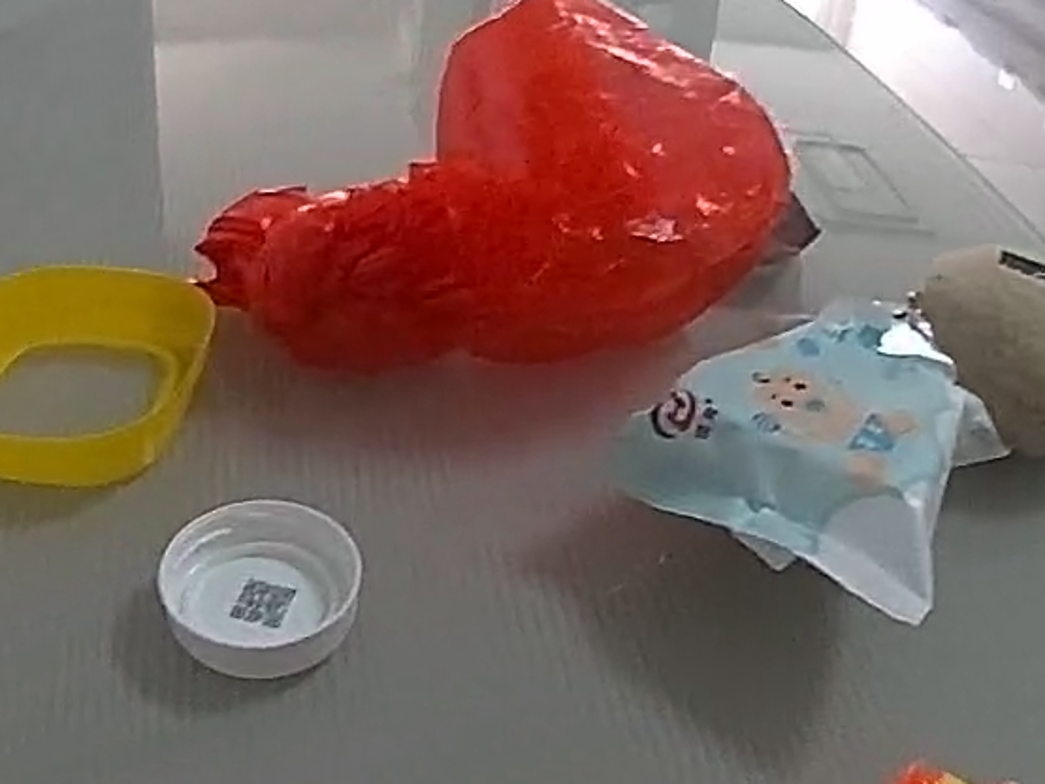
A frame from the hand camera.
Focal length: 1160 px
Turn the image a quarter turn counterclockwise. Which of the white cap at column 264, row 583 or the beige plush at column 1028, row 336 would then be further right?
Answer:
The white cap.
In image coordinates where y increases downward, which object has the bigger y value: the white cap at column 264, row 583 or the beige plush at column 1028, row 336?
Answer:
The white cap.
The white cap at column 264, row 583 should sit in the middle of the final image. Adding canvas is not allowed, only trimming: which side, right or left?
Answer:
Right.
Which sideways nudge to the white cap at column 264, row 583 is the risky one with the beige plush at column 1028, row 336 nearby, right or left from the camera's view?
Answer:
Right.
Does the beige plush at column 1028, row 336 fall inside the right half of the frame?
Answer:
Yes.
